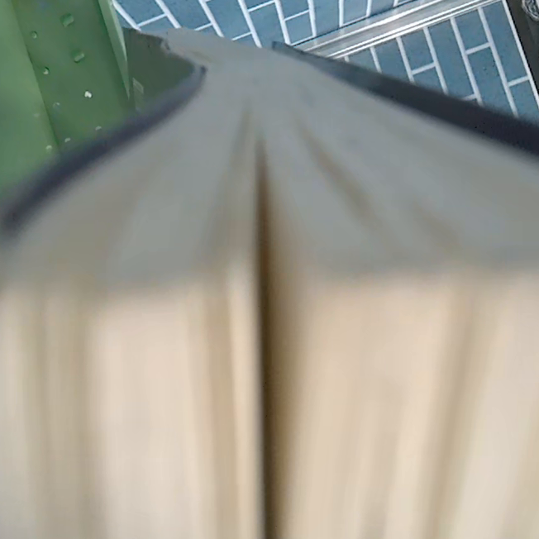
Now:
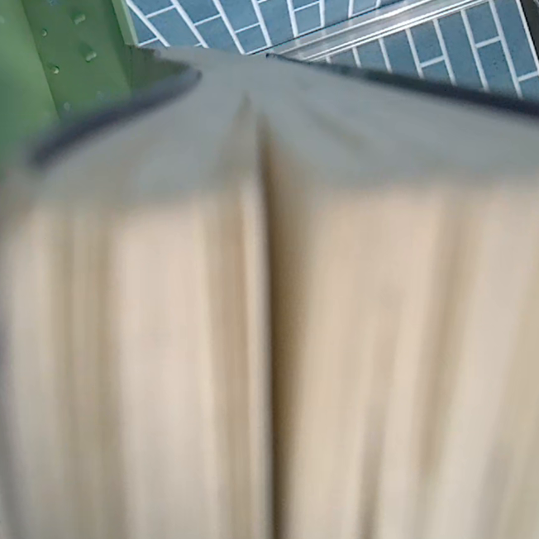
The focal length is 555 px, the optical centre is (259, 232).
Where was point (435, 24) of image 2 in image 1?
[425, 32]
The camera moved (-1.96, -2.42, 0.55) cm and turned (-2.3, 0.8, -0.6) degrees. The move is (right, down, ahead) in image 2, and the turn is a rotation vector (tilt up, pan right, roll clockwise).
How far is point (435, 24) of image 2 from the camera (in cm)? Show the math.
In image 1: (425, 32)
Lens distortion: small, but non-square pixels can throw off triangulation
Depth by eye ≈ 83.0 cm
